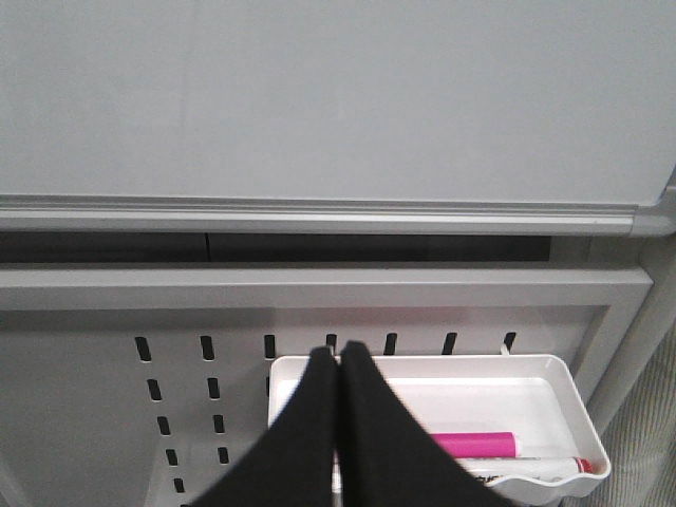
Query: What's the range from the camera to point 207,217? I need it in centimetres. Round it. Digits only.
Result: 26
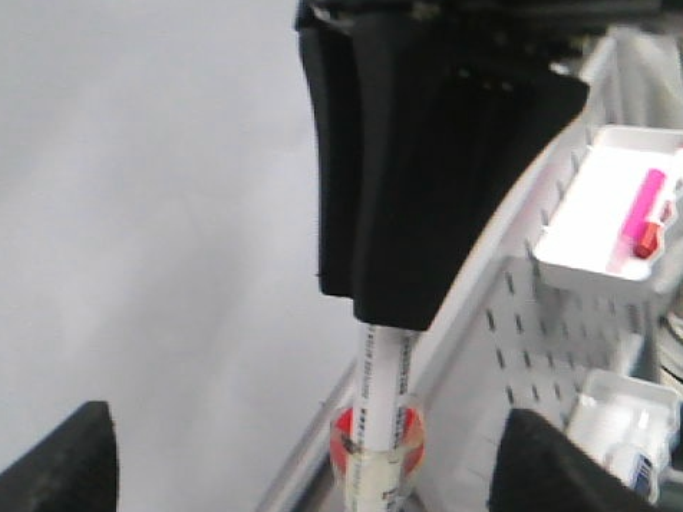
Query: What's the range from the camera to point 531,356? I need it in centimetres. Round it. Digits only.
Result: 61
